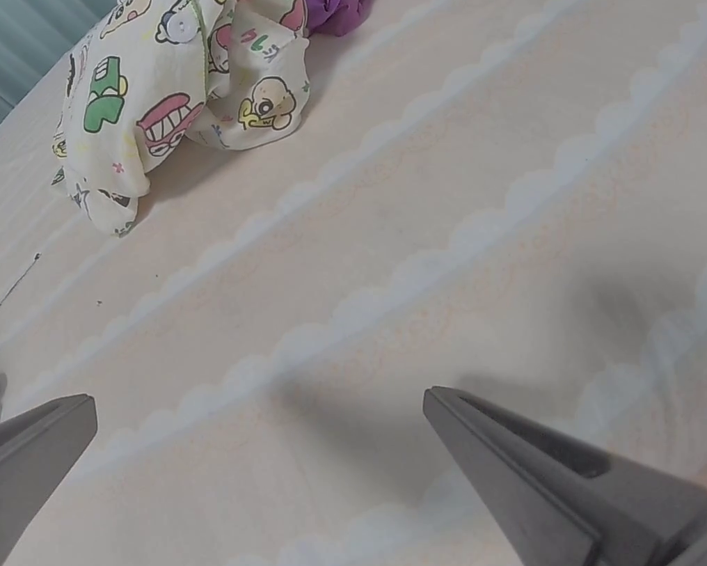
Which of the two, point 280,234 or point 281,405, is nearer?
point 281,405

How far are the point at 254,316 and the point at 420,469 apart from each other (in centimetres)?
9.6

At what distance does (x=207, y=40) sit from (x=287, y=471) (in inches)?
8.02

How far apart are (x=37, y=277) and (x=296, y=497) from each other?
31.5 cm

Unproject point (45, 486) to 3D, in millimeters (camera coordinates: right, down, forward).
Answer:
(-61, 48, 55)

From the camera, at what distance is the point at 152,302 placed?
19.6 centimetres

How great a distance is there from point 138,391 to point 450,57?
0.261 m

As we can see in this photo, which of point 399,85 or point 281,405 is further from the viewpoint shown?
point 399,85

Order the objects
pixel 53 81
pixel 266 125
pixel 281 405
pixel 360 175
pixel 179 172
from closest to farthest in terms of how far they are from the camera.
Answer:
pixel 281 405 < pixel 360 175 < pixel 266 125 < pixel 179 172 < pixel 53 81

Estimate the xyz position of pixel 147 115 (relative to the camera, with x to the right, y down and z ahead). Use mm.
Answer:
(-104, -86, 153)

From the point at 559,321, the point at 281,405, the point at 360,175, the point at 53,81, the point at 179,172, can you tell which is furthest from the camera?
the point at 53,81

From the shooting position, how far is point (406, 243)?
157mm

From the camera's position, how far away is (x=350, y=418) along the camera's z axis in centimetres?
13.7

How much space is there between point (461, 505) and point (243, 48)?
0.231 metres

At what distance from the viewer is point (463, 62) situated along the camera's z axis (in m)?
0.186

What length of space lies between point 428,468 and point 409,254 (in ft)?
0.267

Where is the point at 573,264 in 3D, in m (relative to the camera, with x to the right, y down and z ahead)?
(0.082, -0.004, 0.131)

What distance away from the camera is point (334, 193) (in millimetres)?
181

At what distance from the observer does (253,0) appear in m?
0.156

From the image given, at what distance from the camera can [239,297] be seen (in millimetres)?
175

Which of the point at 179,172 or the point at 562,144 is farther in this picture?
the point at 179,172

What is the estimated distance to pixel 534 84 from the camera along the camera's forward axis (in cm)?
16.5

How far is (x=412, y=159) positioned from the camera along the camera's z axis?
0.173m
